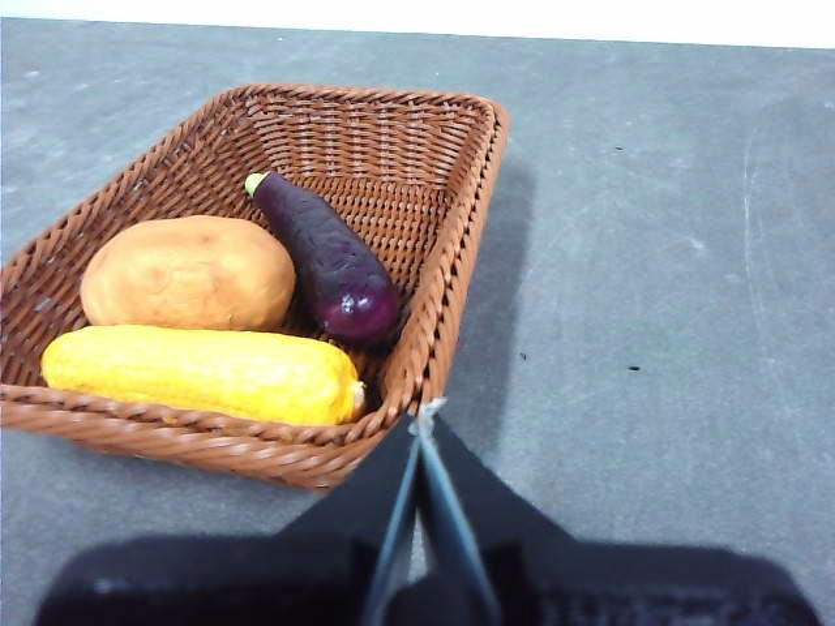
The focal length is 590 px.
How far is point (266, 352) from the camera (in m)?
0.22
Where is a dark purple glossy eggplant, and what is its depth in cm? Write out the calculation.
Location: (325, 253)
Edge pixels: (298, 272), (361, 238)
Span in the image = √((361 - 298)² + (272 - 238)²) = 72 px
Physical span ≈ 3.3 cm
Distance from the camera = focal length × physical span / span in the image = 590 × 3.3 / 72 = 27.0 cm
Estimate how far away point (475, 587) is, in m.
0.07
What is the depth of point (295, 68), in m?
0.61
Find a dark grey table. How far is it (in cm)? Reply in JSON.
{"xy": [652, 262], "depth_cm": 34.9}
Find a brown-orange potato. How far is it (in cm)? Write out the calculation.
Location: (191, 273)
Edge pixels: (85, 270), (295, 274)
Span in the image = √((295 - 85)² + (274 - 270)²) = 210 px
Physical span ≈ 8.8 cm
Distance from the camera = focal length × physical span / span in the image = 590 × 8.8 / 210 = 24.7 cm
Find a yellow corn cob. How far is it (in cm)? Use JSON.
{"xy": [196, 372], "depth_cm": 21.7}
